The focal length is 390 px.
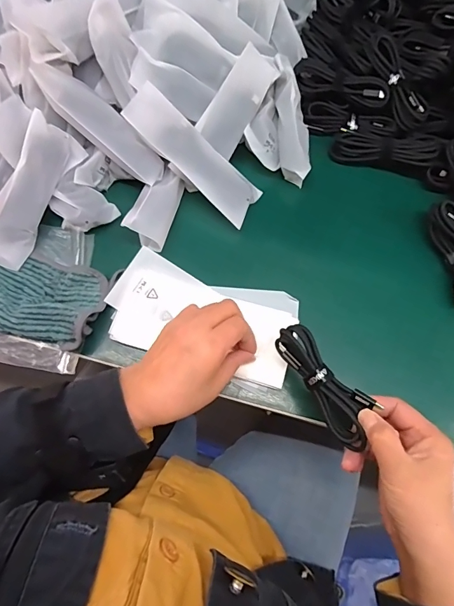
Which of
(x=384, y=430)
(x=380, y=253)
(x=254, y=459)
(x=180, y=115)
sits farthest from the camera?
(x=254, y=459)

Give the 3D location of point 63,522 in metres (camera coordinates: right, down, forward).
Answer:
(-0.089, 0.120, 0.213)

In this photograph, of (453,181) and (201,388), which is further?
(453,181)

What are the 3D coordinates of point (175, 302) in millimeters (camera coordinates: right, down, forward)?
(-51, 0, 393)

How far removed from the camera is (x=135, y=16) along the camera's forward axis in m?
0.391

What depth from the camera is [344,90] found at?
0.446 metres

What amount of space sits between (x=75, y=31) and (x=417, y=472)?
464 millimetres

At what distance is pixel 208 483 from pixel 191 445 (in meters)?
0.174

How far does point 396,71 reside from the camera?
0.439 m

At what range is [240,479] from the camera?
0.473 meters

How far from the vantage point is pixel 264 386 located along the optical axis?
37.8 cm

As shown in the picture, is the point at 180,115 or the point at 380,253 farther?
the point at 380,253

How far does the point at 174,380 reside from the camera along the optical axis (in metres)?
0.307

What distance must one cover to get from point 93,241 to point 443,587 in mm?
421

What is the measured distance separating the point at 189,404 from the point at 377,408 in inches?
5.98

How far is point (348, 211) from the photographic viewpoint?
445 mm

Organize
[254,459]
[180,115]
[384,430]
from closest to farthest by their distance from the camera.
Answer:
1. [384,430]
2. [180,115]
3. [254,459]

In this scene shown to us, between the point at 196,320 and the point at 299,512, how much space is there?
27.2 cm

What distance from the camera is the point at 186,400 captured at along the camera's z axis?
12.38 inches

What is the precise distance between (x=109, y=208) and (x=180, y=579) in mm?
339

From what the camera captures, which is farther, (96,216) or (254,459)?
(254,459)

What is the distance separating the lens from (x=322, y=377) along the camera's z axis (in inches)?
12.74

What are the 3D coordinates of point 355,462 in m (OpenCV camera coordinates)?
(0.105, 0.130, 0.318)
